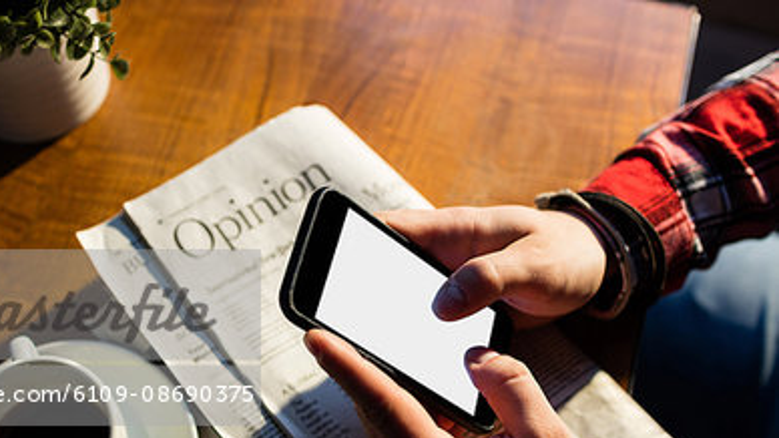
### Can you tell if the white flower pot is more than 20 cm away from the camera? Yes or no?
yes

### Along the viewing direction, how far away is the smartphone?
44.0 cm

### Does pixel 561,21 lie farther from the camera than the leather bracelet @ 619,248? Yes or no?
yes

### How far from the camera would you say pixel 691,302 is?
59.9 cm

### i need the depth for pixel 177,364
45.9 cm

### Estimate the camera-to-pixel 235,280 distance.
48.1 cm

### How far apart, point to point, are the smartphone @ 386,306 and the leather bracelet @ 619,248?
14.2 cm

